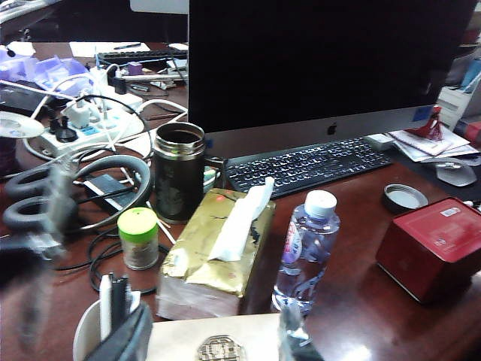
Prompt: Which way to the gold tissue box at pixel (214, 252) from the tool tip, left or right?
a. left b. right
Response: a. left

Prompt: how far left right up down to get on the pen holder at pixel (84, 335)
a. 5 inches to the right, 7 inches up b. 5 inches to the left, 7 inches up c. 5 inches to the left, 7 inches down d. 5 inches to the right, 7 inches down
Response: c. 5 inches to the left, 7 inches down

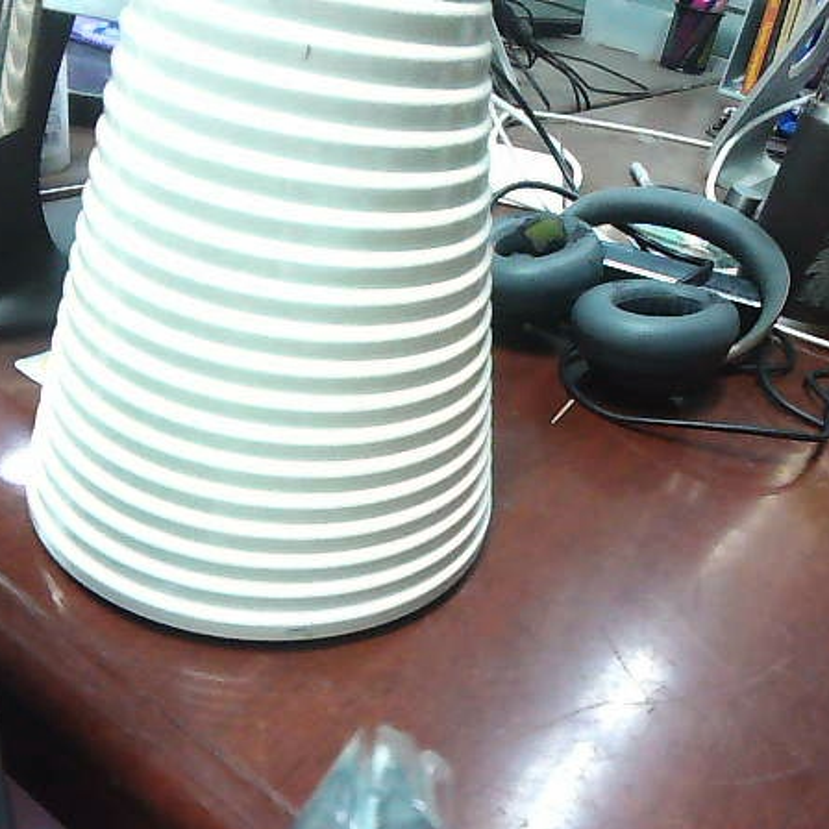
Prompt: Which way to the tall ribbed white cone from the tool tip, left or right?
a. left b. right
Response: a. left

